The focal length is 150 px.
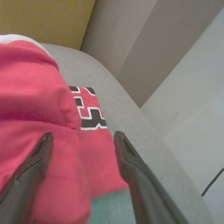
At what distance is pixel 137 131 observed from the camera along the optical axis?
0.864 ft

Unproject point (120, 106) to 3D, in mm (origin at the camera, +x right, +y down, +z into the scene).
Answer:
(14, -10, 293)

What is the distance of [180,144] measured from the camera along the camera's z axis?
2.030 feet

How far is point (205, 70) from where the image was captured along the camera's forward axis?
0.537m

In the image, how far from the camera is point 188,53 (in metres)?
0.569

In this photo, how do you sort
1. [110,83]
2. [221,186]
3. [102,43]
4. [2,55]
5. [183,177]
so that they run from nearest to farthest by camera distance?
[2,55], [183,177], [110,83], [102,43], [221,186]

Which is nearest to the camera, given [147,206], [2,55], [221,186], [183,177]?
[147,206]

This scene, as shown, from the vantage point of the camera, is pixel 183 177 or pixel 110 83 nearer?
pixel 183 177

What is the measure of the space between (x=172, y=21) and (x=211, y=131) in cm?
34.8

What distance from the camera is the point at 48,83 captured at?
10.5cm

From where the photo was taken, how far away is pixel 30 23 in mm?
377

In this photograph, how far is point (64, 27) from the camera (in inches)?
17.26

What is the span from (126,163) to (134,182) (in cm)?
1.1

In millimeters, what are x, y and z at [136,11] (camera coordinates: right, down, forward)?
(54, -234, 390)

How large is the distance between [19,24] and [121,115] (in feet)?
1.152

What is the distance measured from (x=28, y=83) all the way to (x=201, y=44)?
57.6cm

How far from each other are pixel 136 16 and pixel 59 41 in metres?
0.224

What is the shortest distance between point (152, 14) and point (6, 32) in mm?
352

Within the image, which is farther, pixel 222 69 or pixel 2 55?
pixel 222 69

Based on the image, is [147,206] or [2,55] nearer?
[147,206]

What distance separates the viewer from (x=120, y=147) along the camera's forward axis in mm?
91

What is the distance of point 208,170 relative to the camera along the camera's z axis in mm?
553

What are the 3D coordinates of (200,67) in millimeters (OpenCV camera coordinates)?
(273, -139, 547)
